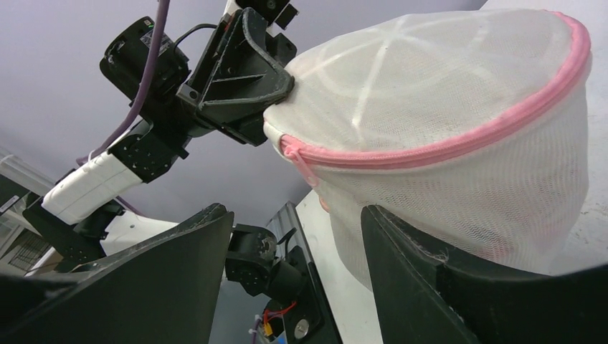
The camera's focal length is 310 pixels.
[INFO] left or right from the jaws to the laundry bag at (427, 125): right
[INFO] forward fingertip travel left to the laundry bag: 19 mm
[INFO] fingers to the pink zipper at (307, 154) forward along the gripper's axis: 23 mm
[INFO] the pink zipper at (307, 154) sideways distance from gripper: right: 6 mm
